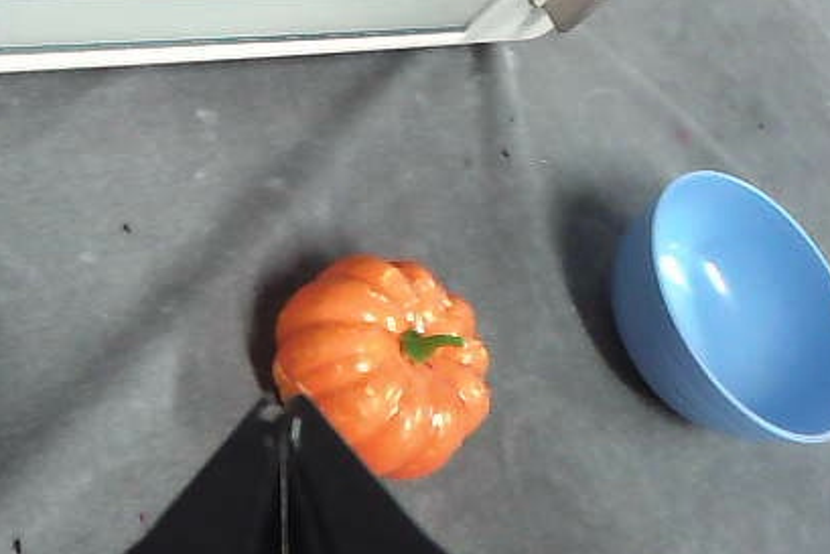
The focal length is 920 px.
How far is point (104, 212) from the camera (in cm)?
36.0
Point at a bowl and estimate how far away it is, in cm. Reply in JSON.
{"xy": [737, 325], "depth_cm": 49.4}
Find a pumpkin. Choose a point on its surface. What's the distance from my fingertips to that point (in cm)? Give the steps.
Where the fingertips would meet: at (284, 390), depth ≈ 13.3 cm
Pumpkin: at (384, 350), depth ≈ 33.2 cm
Forward = object depth - fingertip depth = 33.2 - 13.3 = 19.9 cm
Right of the fingertips ≈ 3.6 cm
Down from the fingertips ≈ 2.6 cm
Distance = √(forward² + right² + down²) = √(19.9² + 3.6² + 2.6²) = 20.4 cm
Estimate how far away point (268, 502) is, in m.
0.098
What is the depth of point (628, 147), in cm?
54.2
